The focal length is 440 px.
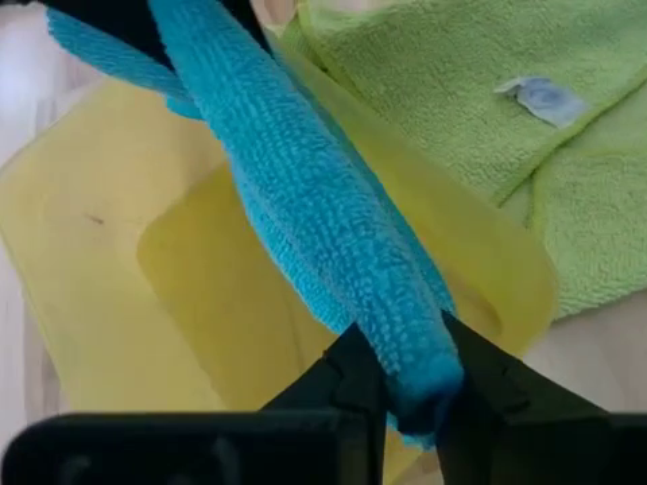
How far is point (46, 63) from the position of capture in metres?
0.302

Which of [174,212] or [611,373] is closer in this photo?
[611,373]

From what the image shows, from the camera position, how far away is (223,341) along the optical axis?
0.625ft

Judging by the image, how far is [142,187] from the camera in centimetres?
23.4

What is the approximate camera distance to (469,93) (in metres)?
0.192

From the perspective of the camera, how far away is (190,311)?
201mm

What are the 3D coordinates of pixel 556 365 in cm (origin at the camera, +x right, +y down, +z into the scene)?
(8.2, 4.3, 14.6)

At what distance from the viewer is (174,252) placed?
0.216 m

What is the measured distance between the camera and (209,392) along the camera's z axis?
0.184 metres

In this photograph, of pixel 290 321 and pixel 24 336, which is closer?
pixel 290 321

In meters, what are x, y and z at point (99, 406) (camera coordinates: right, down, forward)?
(-0.096, 0.071, 0.196)

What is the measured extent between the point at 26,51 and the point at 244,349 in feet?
0.898

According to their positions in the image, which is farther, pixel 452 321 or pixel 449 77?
pixel 449 77

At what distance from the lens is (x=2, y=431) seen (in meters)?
0.211

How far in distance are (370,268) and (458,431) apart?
0.107ft

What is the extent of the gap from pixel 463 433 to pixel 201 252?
0.162m

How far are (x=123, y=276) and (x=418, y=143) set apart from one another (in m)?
0.154
